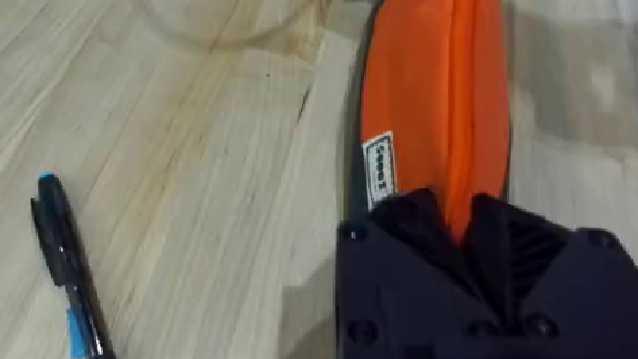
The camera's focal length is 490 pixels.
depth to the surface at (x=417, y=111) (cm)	21
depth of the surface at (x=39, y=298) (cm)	23
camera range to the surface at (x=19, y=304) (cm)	22
